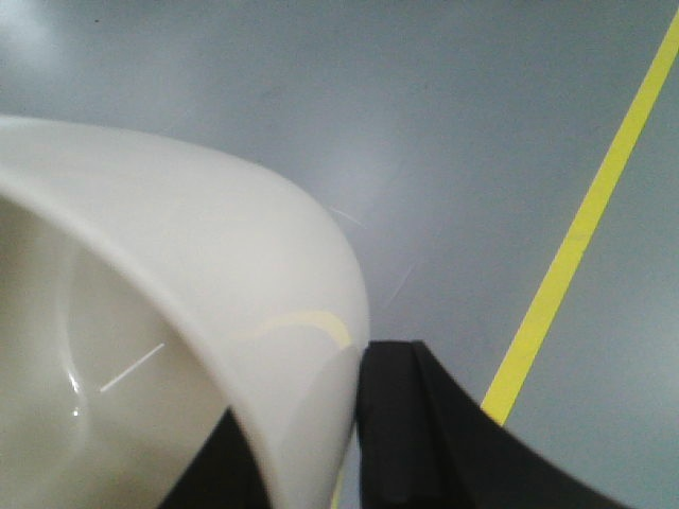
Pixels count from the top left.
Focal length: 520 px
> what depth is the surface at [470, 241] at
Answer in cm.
128.3
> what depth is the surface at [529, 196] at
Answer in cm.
133.9
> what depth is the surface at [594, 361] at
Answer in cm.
106.8
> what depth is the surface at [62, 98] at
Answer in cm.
195.7
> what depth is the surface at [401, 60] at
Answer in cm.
177.0
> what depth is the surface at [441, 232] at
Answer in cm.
131.1
